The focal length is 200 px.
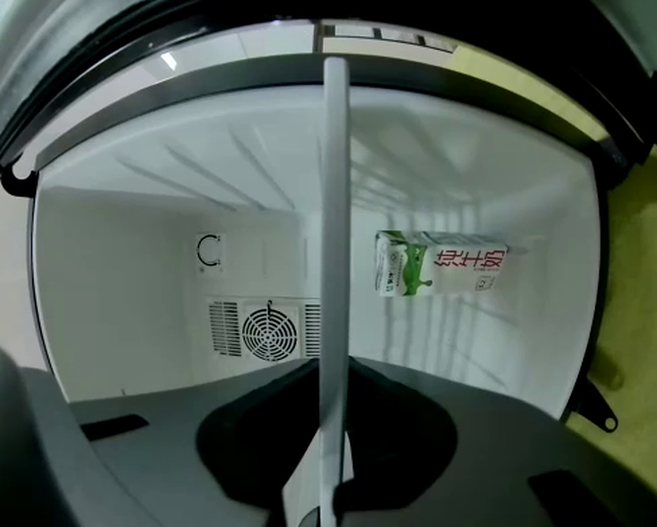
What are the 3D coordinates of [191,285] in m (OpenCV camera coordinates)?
(-0.208, 0.034, 0.276)

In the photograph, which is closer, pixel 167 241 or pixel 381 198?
pixel 381 198

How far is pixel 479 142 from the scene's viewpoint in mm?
78

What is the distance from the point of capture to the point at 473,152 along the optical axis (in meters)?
0.088

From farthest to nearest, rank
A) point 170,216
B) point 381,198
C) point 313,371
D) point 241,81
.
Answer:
1. point 170,216
2. point 381,198
3. point 313,371
4. point 241,81

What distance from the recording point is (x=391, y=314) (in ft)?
0.895

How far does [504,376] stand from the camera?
0.138 metres

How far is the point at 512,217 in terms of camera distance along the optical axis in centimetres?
13.9

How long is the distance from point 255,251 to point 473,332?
29.1 cm

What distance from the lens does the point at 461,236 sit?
16.6 cm

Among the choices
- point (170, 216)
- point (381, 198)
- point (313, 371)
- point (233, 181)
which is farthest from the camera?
point (170, 216)

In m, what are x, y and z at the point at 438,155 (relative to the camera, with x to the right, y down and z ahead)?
(0.062, -0.061, 0.098)

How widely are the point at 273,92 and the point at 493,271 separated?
21.3cm

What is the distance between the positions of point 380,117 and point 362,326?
10.05 inches

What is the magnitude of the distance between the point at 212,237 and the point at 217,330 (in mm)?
142

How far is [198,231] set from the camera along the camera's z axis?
27.1cm

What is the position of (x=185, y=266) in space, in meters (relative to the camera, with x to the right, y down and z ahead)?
(-0.212, 0.005, 0.265)

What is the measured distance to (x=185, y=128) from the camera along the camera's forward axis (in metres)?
0.070

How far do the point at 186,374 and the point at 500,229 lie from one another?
0.445m

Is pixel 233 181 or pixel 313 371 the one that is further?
pixel 233 181

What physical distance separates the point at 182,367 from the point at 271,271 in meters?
0.205

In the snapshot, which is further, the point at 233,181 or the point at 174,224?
the point at 174,224

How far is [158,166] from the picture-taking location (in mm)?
99
